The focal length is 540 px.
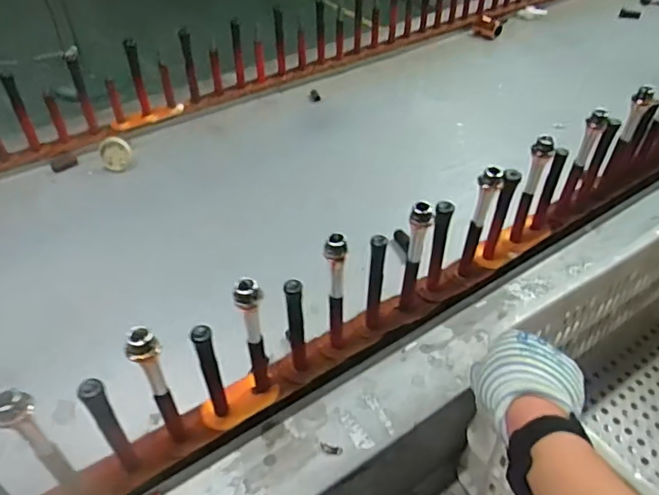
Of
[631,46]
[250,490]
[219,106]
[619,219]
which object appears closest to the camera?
[250,490]

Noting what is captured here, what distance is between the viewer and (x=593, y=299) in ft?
2.31

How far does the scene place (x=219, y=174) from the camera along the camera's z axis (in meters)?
1.01

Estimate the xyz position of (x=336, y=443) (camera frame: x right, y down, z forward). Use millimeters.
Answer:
(8, 217, 594)

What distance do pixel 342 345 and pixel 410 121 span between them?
65.8 cm

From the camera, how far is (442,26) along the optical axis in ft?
5.00

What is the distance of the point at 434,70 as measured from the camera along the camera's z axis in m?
1.37

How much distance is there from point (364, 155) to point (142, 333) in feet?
2.29

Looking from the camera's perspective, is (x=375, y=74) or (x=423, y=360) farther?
(x=375, y=74)

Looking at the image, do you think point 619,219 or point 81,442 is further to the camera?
point 619,219

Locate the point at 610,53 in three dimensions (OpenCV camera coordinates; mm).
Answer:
(802, -552, 1528)

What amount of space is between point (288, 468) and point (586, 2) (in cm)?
186.8

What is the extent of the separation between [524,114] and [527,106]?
0.04 meters

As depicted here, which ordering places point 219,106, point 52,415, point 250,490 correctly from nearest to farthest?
point 250,490 → point 52,415 → point 219,106

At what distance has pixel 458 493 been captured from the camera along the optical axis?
2.459ft

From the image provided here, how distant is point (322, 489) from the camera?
56.6 cm

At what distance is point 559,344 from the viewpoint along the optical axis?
2.366 ft

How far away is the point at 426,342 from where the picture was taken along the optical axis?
2.315 ft

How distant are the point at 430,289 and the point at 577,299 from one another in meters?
0.18

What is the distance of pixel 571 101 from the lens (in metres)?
1.27

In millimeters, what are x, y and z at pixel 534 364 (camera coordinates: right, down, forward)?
(192, 109, 501)

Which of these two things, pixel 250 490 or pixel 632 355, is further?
pixel 632 355

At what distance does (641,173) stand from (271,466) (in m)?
0.83
